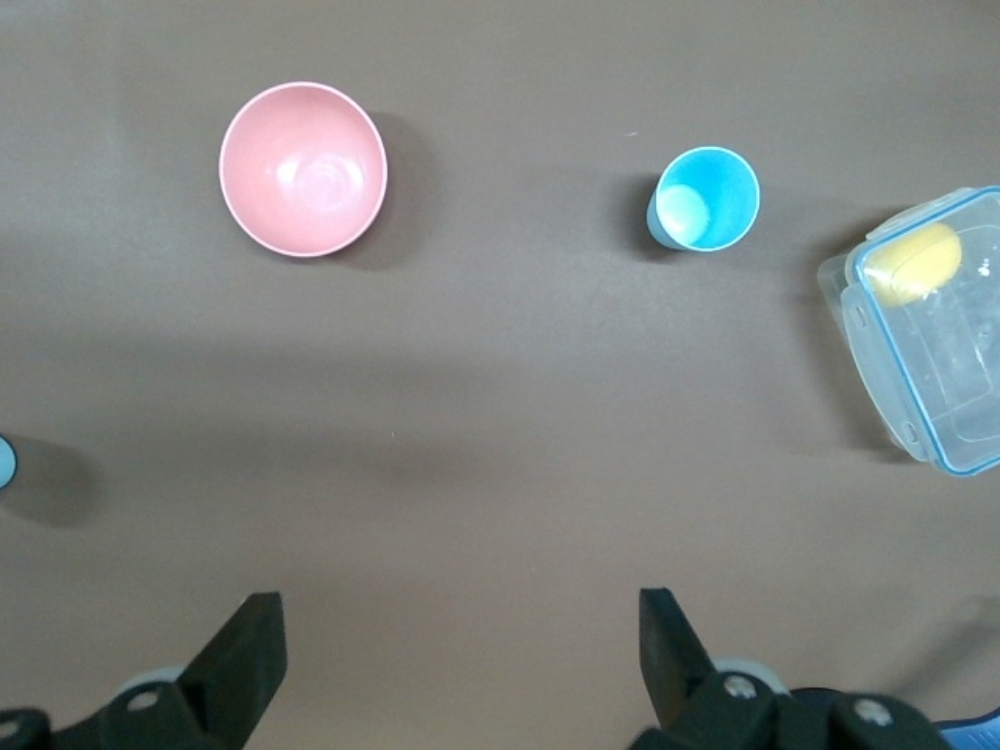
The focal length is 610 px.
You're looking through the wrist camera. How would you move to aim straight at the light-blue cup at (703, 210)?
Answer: 0.185 meters right and 0.161 meters up should do it.
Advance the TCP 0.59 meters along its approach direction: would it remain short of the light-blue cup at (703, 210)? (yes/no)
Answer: no
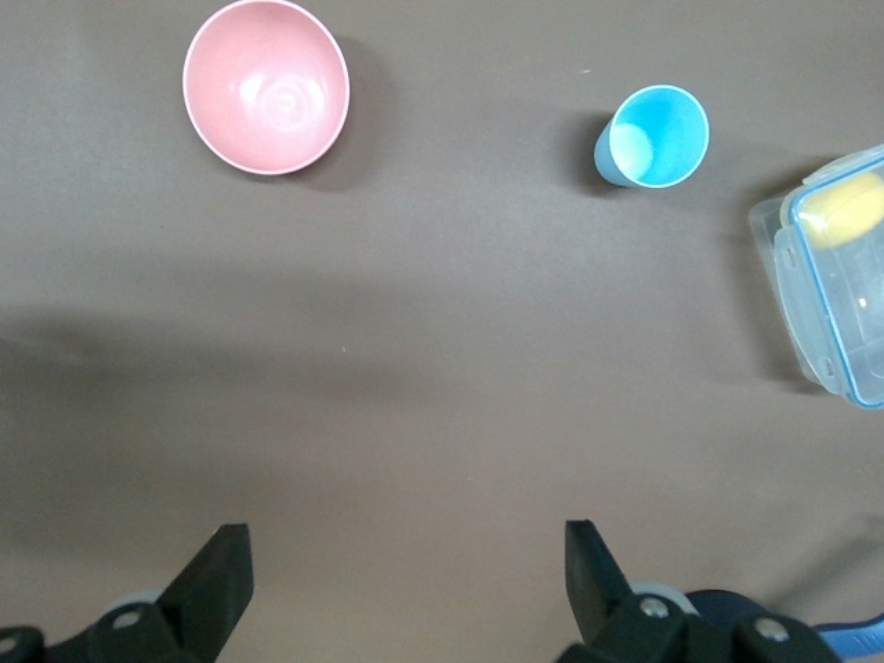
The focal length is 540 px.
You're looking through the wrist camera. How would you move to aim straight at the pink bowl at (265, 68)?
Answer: 0.141 meters left and 0.252 meters up should do it.
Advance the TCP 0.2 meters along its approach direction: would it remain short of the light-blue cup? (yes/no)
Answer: yes
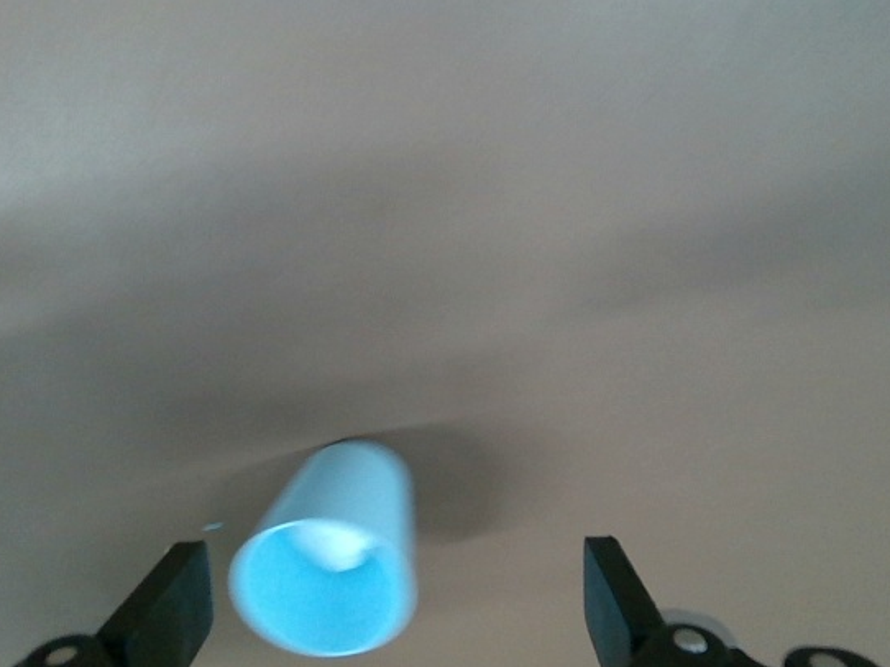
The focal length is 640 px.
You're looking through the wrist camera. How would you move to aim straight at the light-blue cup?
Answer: 0.044 meters left and 0.084 meters down should do it.
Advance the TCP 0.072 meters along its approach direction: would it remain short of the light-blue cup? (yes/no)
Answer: yes
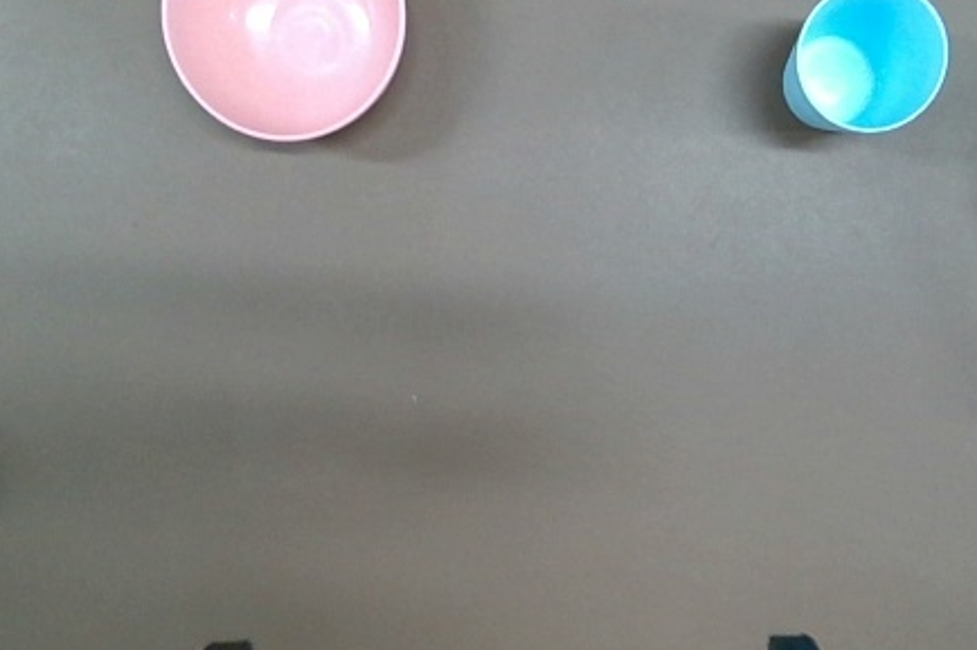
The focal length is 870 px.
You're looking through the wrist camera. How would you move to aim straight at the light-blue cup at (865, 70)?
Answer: 0.186 meters right and 0.172 meters up should do it.
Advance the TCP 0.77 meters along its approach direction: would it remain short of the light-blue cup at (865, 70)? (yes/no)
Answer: no
